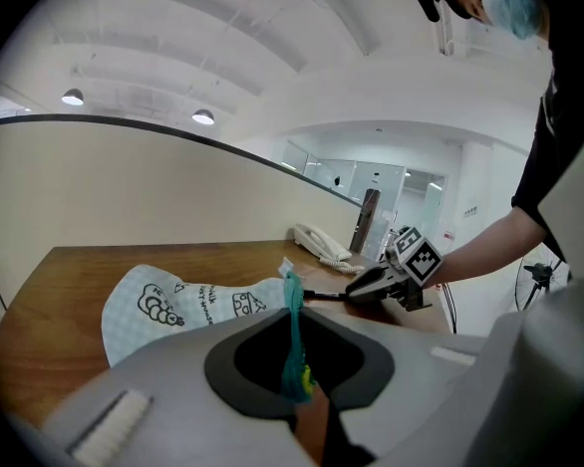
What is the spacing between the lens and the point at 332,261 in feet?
1.470

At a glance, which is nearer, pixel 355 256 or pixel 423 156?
pixel 355 256

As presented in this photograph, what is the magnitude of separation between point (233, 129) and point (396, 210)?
5008 mm

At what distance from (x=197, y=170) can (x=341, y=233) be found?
0.917 meters

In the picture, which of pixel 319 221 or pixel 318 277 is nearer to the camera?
pixel 318 277

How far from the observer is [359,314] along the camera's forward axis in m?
0.249

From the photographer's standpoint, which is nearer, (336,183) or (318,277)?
(318,277)

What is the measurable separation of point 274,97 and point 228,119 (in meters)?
1.836

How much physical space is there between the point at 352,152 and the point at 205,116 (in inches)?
144.44

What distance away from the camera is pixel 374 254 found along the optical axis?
10.949ft

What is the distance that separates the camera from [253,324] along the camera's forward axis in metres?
0.079

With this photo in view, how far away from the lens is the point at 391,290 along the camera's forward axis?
0.244 m

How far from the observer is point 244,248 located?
425 mm

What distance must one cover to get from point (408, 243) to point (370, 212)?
163.4 cm

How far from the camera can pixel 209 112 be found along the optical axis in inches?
101.04

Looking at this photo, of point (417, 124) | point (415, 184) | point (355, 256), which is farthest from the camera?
point (415, 184)

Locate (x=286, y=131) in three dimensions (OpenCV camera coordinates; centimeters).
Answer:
(-12.1, -209.3, 275.1)

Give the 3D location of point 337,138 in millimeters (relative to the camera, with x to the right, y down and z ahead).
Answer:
(1266, -2684, 3737)

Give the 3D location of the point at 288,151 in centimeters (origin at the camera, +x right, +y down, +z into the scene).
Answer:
(-10.1, -219.7, 374.7)

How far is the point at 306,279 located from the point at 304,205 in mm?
374

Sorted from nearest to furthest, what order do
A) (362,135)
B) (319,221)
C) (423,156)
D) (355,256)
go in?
(355,256)
(319,221)
(423,156)
(362,135)

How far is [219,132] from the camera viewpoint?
3.877 meters

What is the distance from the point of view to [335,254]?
1.528 ft
